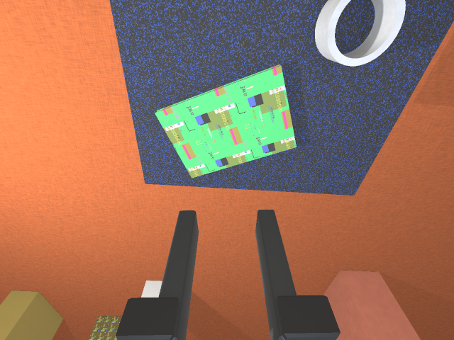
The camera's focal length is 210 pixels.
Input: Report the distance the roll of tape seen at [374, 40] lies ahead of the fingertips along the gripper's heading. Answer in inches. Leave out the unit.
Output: 10.3
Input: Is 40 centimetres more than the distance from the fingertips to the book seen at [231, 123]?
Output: Yep
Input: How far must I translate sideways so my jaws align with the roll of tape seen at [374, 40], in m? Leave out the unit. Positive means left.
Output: -0.217
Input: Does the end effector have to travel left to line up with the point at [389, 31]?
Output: Nope
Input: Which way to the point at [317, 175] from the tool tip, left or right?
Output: right
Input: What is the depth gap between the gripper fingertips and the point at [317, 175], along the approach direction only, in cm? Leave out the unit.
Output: 28.5
